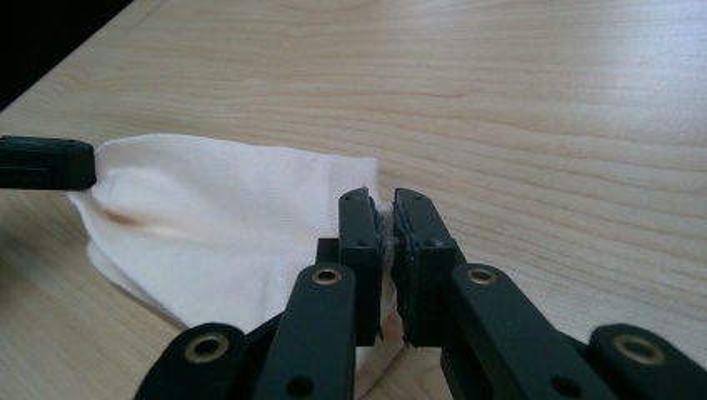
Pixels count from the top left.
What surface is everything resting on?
A light wood-grain table
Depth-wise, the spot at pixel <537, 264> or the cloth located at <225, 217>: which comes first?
The spot at pixel <537, 264>
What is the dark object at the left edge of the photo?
It looks like the black tip of another robot gripper.
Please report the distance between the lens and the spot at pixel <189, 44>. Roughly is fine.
13 inches
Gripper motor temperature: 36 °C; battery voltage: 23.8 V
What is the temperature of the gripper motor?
The gripper motor temperature is 36 °C.
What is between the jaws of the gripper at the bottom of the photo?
The edge of a pale cloth
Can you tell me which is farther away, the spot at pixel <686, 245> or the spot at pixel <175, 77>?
The spot at pixel <175, 77>
